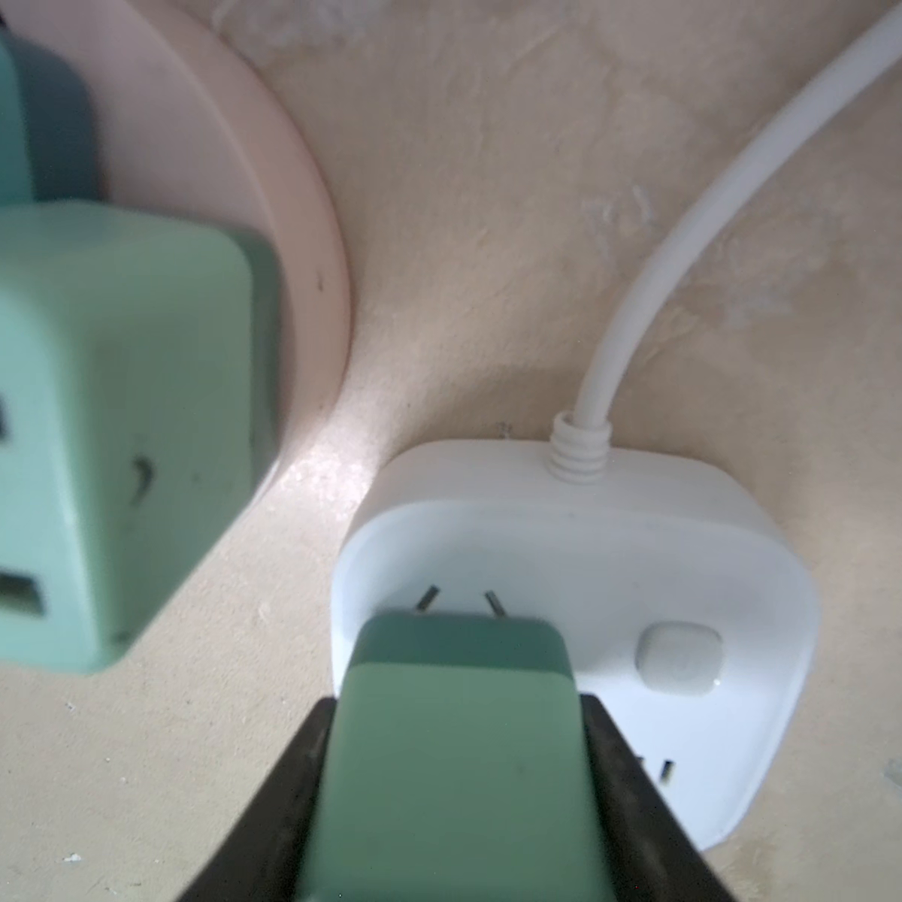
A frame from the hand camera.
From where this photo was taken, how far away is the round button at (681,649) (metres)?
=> 0.098 m
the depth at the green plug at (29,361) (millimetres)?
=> 38 mm
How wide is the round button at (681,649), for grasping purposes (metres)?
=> 0.017 m
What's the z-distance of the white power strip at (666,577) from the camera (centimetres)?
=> 9.4 cm
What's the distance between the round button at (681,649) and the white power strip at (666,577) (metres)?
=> 0.015 m
